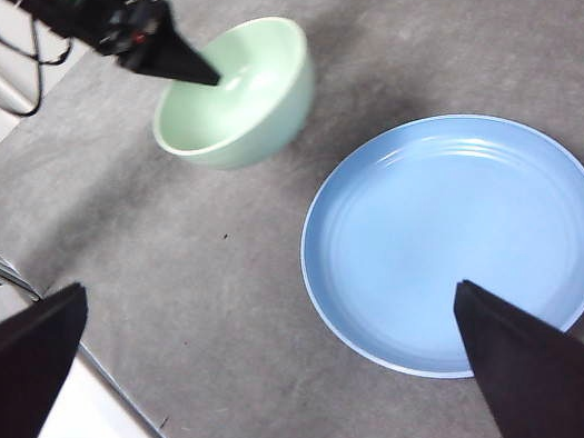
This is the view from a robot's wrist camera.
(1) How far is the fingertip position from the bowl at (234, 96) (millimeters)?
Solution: 342mm
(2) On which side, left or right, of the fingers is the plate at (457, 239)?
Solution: Right
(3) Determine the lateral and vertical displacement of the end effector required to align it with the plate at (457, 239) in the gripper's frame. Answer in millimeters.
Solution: Right 132mm / down 97mm
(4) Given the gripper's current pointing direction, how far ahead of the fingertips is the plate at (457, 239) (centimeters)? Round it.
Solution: 21cm
